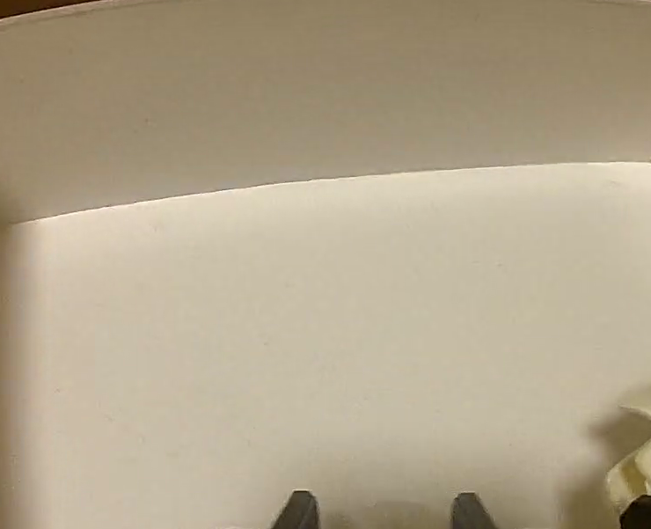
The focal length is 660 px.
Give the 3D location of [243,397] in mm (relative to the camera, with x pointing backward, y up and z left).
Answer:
(-232, -47, 30)

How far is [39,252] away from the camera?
0.259m

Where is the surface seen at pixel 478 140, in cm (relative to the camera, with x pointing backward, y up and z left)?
(-28.3, 5.6, -6.7)

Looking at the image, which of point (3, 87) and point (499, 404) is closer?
point (3, 87)

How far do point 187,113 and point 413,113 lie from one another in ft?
0.296

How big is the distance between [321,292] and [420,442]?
0.232 feet

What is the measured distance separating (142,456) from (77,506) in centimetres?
3.0

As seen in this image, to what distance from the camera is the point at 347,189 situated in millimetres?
287

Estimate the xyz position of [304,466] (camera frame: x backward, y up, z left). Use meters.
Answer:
(-0.220, -0.070, 0.008)

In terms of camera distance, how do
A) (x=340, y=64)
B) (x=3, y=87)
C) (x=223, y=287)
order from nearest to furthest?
(x=3, y=87) < (x=340, y=64) < (x=223, y=287)

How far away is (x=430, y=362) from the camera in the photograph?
0.247 m

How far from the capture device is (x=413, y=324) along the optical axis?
0.836 feet

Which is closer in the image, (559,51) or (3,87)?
(3,87)

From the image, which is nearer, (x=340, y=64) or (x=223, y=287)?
(x=340, y=64)

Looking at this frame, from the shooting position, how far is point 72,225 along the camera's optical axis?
0.266m

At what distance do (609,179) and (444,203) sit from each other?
0.309 ft

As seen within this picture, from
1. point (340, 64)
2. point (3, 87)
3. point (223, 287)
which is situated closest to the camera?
point (3, 87)

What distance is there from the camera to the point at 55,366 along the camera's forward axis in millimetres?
232

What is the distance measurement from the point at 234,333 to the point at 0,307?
0.098 metres

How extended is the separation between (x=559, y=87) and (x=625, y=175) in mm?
80

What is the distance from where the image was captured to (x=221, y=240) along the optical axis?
26.8cm

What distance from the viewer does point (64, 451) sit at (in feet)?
0.706

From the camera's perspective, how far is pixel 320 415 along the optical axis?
231 mm
